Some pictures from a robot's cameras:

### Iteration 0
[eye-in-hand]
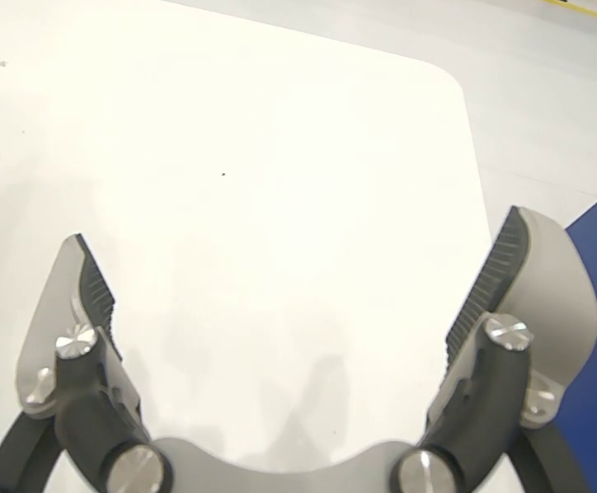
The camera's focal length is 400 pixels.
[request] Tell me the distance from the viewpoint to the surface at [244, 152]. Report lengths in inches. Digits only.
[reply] 13.4
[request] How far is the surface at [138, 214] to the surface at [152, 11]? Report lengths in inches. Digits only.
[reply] 11.8
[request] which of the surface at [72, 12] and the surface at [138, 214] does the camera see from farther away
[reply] surface at [72, 12]

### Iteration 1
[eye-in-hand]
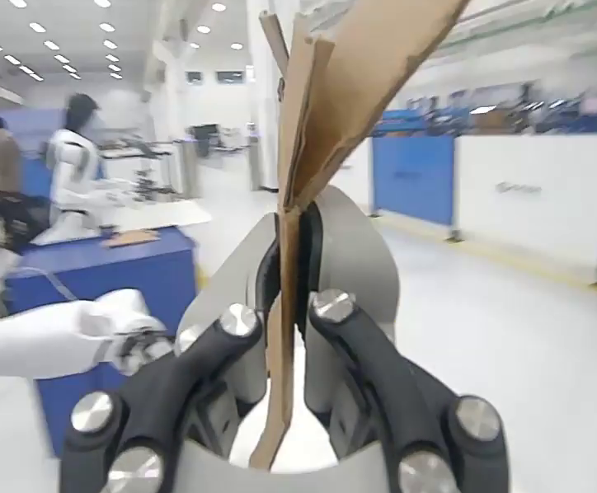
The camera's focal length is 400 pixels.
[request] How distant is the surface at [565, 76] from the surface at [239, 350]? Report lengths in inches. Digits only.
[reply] 246.9
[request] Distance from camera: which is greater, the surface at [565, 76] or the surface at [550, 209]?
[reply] surface at [565, 76]
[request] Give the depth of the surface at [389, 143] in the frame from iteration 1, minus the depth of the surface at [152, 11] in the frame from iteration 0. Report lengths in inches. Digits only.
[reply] 172.0

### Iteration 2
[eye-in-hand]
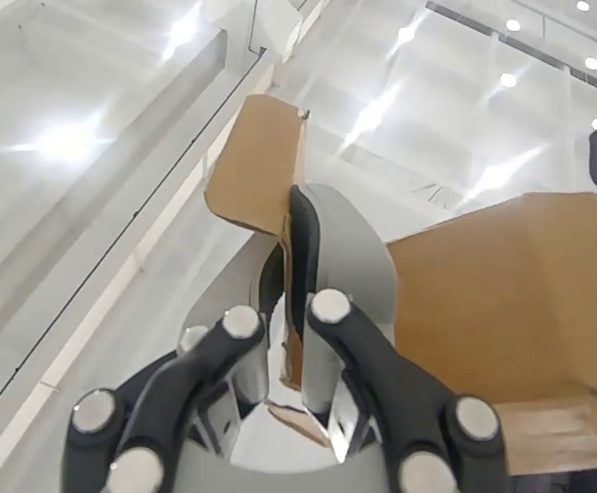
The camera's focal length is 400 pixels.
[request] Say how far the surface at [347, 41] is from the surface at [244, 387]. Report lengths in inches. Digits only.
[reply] 239.9

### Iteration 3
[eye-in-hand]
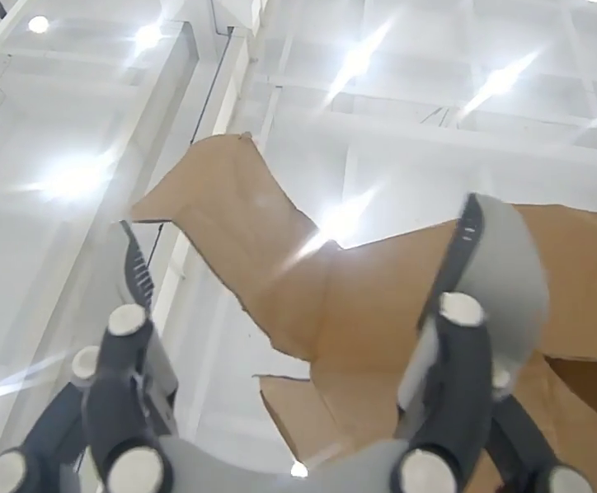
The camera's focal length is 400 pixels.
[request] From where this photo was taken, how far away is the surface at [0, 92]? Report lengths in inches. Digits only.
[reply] 168.7
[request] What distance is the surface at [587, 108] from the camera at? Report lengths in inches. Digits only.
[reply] 164.7

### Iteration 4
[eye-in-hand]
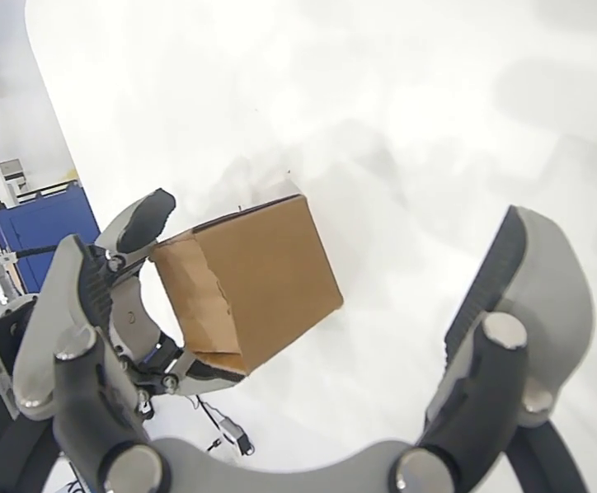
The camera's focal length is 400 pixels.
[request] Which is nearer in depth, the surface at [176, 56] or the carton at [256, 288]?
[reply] carton at [256, 288]
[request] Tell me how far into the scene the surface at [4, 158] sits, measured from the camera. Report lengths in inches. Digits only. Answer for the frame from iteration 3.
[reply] 159.2
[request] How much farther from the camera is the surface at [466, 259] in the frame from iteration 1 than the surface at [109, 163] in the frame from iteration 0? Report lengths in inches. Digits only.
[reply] 134.1
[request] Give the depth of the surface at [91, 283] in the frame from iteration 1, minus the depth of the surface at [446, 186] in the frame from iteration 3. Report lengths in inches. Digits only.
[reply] -111.4
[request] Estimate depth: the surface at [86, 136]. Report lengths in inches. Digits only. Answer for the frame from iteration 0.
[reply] 12.6
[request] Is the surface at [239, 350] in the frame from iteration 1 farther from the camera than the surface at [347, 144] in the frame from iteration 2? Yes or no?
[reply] no
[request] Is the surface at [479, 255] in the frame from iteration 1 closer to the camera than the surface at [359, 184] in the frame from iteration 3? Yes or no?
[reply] yes
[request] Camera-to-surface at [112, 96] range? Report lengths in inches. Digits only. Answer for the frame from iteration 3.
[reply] 172.6
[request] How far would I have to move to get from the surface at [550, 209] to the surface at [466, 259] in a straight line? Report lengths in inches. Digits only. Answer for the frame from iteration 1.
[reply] 31.0
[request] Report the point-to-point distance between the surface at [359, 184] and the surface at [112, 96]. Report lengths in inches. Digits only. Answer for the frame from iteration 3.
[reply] 120.0
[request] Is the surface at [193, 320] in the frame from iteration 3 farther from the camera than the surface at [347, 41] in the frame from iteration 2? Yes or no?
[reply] no
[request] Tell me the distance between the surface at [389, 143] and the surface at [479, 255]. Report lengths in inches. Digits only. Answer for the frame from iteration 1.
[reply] 69.0
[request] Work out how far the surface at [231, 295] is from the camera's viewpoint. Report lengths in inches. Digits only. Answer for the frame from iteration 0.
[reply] 10.5
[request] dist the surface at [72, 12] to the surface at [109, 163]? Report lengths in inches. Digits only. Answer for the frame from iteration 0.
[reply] 9.7
